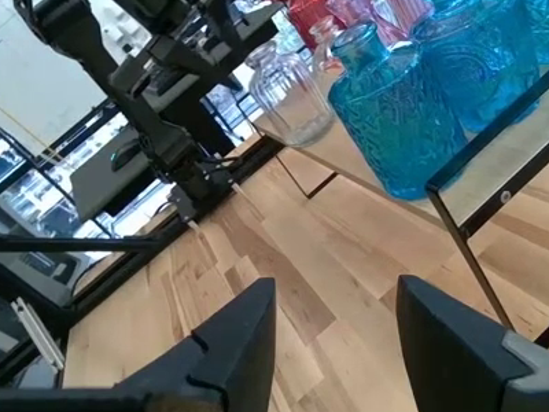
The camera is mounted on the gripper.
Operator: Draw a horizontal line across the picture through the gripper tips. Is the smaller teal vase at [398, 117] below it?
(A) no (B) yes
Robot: (A)
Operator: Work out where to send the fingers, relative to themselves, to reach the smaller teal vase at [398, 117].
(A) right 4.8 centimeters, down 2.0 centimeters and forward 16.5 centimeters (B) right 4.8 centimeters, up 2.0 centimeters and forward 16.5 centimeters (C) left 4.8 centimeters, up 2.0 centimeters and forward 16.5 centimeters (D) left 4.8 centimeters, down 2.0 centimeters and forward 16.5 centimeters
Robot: (B)
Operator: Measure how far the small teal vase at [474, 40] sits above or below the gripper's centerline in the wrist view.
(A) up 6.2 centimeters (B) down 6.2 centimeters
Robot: (A)
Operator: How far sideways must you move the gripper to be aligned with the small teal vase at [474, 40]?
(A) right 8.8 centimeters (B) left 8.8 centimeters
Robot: (A)
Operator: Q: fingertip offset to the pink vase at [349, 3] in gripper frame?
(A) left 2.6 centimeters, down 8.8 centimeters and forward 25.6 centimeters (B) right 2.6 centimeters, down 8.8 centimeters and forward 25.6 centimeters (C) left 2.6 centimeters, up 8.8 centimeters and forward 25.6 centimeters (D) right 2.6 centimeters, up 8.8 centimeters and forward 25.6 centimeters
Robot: (D)
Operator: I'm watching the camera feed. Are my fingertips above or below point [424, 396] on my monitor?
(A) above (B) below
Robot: (A)
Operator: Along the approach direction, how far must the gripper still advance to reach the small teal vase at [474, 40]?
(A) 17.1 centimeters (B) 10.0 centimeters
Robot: (A)
